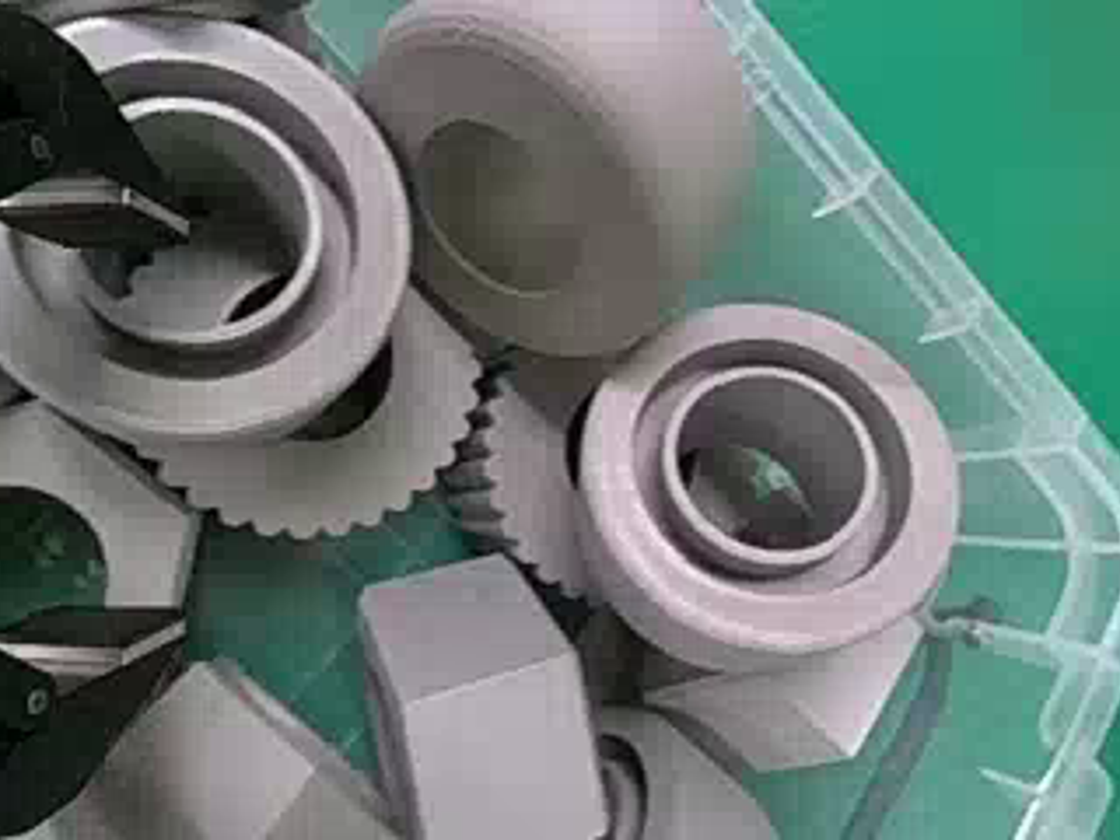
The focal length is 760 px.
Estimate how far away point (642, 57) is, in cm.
15.8
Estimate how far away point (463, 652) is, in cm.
20.3
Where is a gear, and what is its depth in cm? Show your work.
Location: (316, 481)
Opposite edges: (217, 510), (475, 362)
Size in the image = √((475 - 217)² + (510 - 362)²) = 297 px
Real size ≈ 8.9 cm
Depth = focal length · real size / size in the image = 760 · 8.9 / 297 = 22.8 cm
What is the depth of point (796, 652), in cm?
18.3
